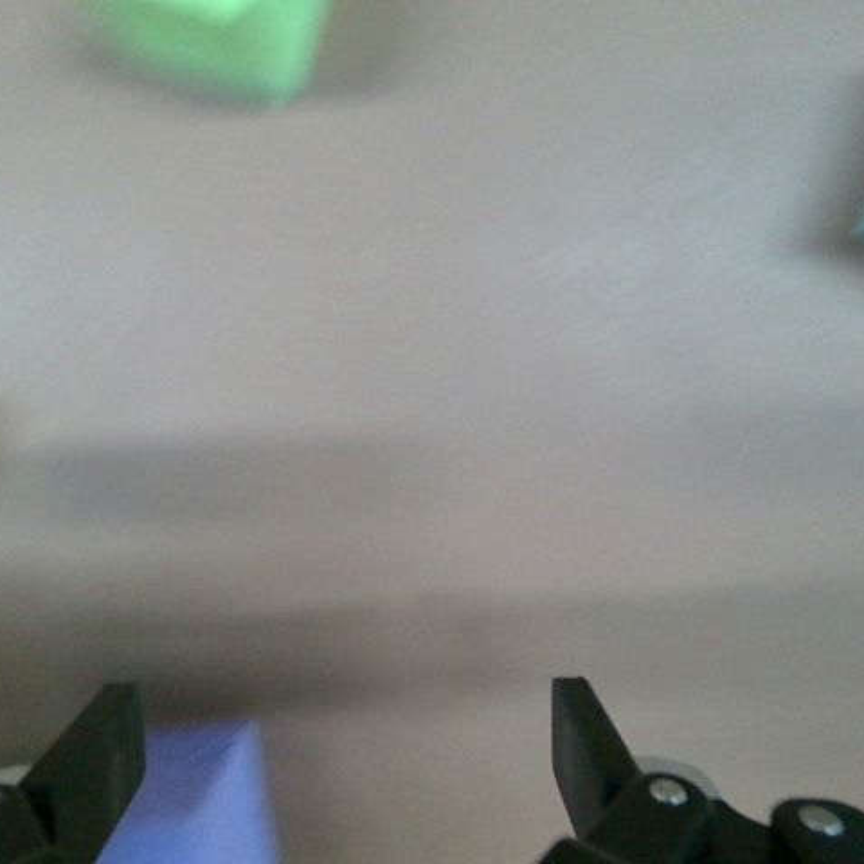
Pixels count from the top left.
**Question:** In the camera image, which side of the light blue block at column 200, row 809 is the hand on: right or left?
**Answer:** right

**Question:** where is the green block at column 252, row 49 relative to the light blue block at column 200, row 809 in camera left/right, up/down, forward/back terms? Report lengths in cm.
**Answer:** right: 1.6 cm, up: 23.0 cm, forward: 0.1 cm

